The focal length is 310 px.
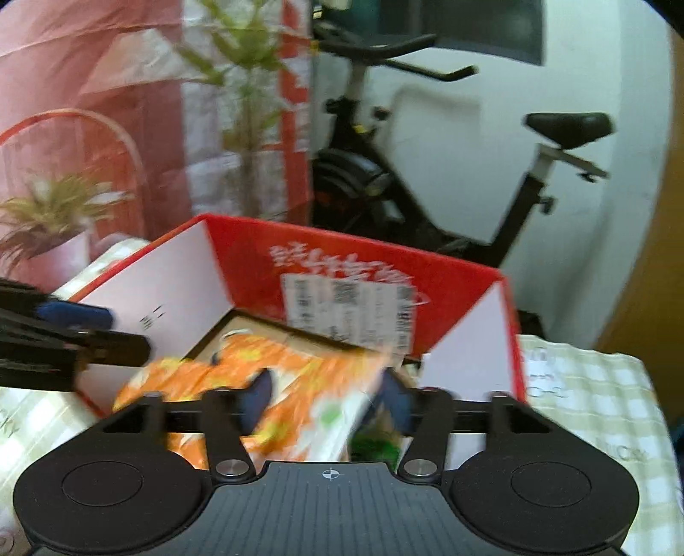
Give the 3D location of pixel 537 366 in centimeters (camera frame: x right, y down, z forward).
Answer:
(25.4, 8.1, 32.0)

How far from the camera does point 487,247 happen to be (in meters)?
0.788

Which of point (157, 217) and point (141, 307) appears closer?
point (141, 307)

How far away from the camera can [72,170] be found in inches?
15.81

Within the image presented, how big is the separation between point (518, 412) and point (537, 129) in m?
0.799

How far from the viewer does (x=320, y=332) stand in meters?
0.332

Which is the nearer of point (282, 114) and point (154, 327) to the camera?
point (154, 327)

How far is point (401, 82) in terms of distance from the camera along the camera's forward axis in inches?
37.55

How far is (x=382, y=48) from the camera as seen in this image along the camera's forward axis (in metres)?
0.513

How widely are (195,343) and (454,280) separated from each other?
0.258 m

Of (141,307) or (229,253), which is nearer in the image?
(141,307)

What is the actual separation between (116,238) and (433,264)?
0.604 metres

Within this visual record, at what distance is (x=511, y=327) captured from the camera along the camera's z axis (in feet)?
0.601

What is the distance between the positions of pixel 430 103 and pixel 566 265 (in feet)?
2.441

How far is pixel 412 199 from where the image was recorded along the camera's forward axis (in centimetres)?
88.0

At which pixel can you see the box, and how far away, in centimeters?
(179, 273), 29.3 centimeters

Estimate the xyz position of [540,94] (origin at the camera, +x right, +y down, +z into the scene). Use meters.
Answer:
(0.677, -0.652, 0.685)

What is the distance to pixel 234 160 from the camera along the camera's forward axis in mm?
705
